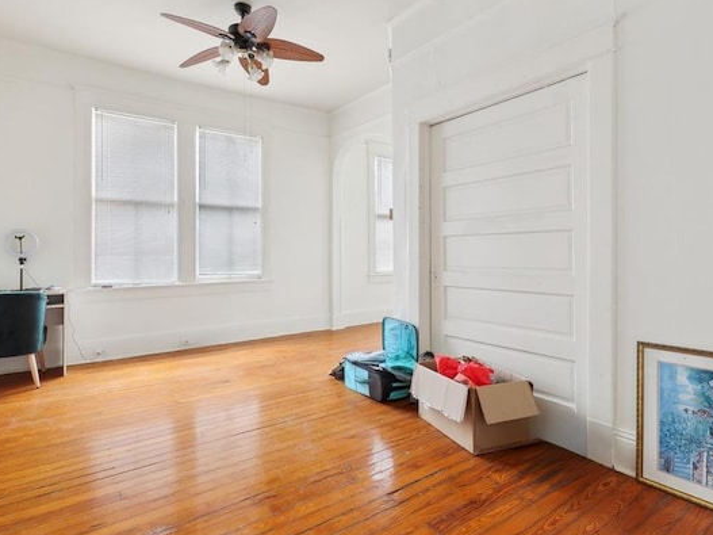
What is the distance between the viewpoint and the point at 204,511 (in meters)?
1.77

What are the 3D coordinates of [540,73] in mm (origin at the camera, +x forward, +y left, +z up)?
(2407, -1045, 1106)

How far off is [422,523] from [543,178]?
6.30 ft

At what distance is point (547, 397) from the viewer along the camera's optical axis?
2.51 m

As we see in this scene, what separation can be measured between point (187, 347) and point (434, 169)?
3424 millimetres

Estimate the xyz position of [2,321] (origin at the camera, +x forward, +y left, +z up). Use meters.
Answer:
(3.14, 2.77, -0.42)

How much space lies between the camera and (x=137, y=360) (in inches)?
167

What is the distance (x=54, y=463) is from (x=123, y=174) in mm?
3091

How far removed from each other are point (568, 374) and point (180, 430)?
2344mm

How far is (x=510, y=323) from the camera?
8.89ft

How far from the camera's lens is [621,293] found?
2.15m

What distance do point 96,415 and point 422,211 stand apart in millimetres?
2739

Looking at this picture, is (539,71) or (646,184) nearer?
(646,184)

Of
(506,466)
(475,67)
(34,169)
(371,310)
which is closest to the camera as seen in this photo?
(506,466)

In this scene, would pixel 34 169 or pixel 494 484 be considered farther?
pixel 34 169

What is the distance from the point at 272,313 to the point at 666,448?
429 centimetres

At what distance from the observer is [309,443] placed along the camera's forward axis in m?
2.42

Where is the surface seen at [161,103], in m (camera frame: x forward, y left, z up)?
(4.51, 2.17, 1.82)

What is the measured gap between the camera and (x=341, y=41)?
383 centimetres

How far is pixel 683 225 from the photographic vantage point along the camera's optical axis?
76.0 inches

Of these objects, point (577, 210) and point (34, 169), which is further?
point (34, 169)

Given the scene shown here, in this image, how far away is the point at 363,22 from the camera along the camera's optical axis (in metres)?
3.51

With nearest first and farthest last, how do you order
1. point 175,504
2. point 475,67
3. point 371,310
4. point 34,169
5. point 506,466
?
point 175,504, point 506,466, point 475,67, point 34,169, point 371,310
